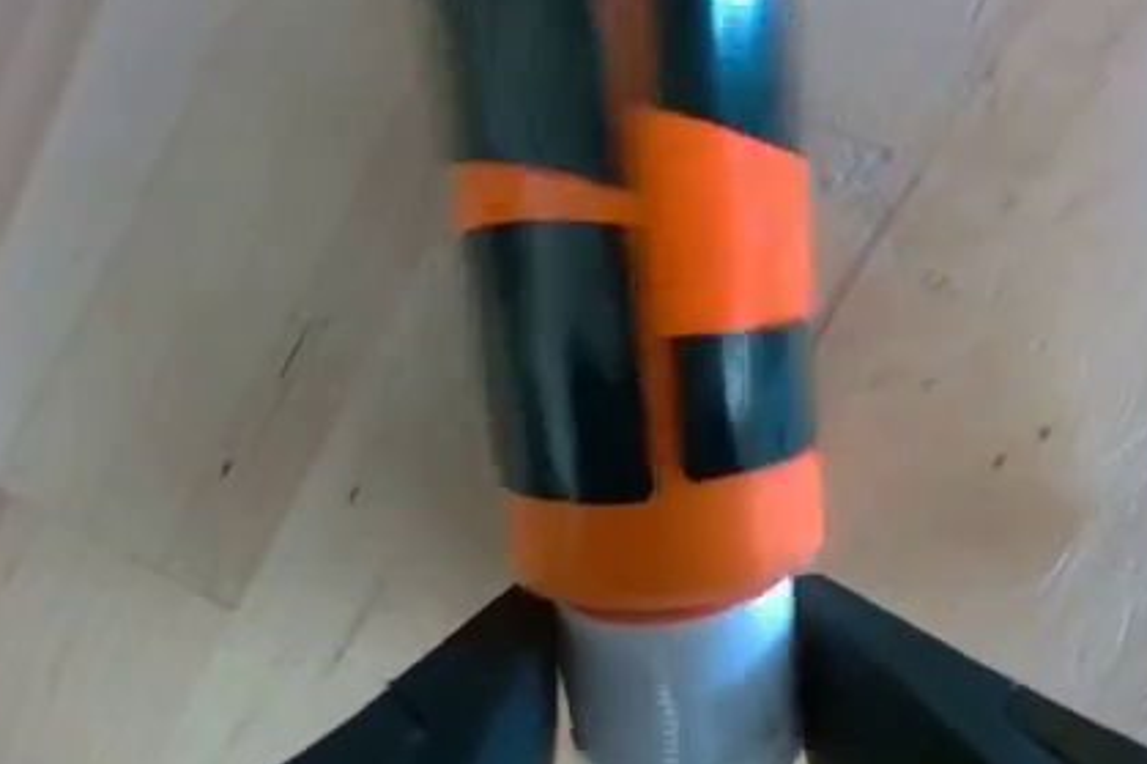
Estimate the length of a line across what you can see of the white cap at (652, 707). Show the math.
Actual size ~ 2.4 cm
Edge pixels: (574, 718), (794, 689)
Size in pixels = sqrt((794 - 574)**2 + (718 - 689)**2) = 222 px
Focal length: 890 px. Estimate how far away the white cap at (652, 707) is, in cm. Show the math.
Depth = focal length * actual size / size in pixels = 890 * 2.4 / 222 = 9.6 cm
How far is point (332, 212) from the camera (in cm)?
10.3
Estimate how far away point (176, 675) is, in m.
0.115
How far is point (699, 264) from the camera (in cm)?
8.0
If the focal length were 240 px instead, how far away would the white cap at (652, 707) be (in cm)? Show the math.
Depth = focal length * actual size / size in pixels = 240 * 2.4 / 222 = 2.6 cm
